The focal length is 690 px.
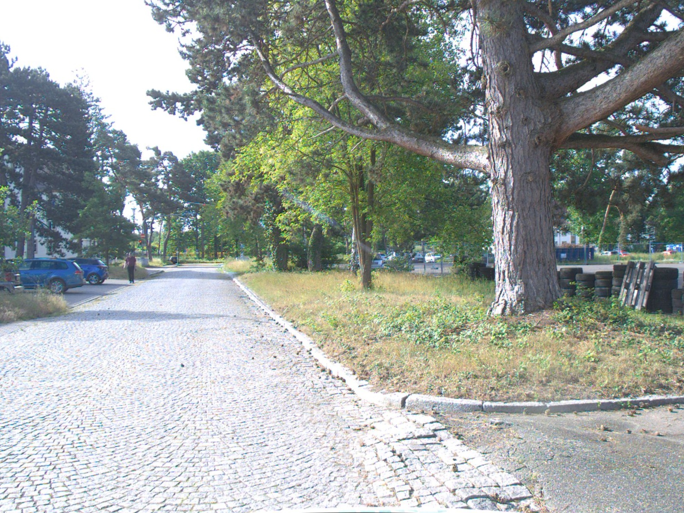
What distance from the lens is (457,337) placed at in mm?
9281

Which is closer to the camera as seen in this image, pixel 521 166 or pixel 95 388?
pixel 95 388

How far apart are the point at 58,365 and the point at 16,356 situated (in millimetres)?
1371

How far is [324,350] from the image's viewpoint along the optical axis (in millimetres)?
10604

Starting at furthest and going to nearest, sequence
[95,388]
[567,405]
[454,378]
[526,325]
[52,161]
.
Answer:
[52,161] → [526,325] → [95,388] → [454,378] → [567,405]

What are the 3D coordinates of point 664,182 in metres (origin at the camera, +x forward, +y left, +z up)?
(15.05, -7.09, 1.55)

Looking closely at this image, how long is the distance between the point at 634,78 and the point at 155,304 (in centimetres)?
1698

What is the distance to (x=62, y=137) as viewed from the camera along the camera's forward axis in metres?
56.6

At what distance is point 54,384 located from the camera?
8.55 meters

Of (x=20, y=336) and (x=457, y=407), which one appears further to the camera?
(x=20, y=336)

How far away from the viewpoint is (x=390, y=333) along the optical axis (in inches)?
425

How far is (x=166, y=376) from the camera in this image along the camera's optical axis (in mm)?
8959

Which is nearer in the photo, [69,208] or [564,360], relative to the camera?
[564,360]

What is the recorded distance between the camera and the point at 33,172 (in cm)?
5839

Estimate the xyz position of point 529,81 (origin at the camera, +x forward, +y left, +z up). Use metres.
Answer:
(10.40, -2.84, 2.53)

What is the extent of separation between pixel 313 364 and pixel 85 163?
52606mm

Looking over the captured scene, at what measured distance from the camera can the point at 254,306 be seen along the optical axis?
21.8 m

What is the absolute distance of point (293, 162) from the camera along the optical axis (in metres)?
20.9

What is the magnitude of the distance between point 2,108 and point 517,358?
54.9m

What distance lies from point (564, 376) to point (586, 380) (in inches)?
8.6

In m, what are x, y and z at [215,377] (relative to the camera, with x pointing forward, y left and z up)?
(8.85, 1.62, -1.47)

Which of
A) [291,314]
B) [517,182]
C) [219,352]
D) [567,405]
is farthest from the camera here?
[291,314]

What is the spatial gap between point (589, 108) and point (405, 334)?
4172mm
